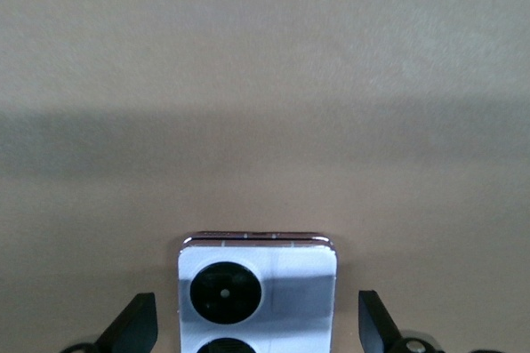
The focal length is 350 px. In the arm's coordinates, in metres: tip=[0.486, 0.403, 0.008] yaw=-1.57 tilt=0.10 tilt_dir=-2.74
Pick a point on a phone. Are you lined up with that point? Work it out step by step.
Phone: at (257, 291)
Spot straight below the gripper: (257, 297)
Offset right in the picture ≈ 0.000 m
Offset up in the picture ≈ 0.009 m
Picture right, in the arm's axes = (cos(yaw), sin(yaw)) = (cos(-1.57), sin(-1.57)) = (0.001, -1.000)
Picture up, in the arm's axes = (-sin(yaw), cos(yaw)) = (1.000, 0.001)
Move = offset right · picture right + offset up · picture up = 0.000 · (0.001, -1.000) + 0.009 · (1.000, 0.001) = (0.009, 0.000) m
Target = tip + move = (0.486, 0.403) + (0.009, 0.000) = (0.495, 0.403) m
Length of the move = √(0.009² + 0.000²) = 0.009 m
Lined up (within 0.02 m)? 0.009 < 0.02, so yes
